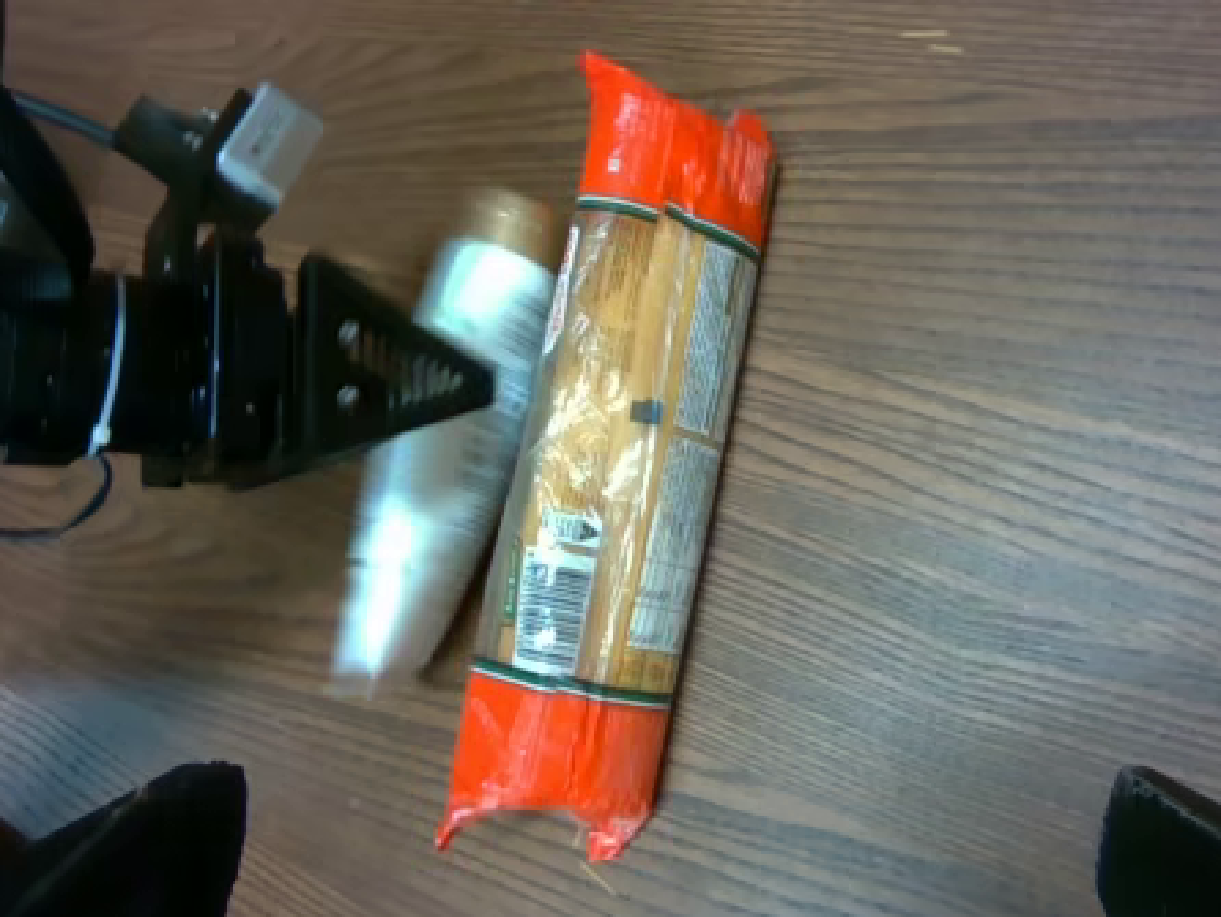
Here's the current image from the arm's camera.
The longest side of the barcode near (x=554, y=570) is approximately 4.3 centimeters.
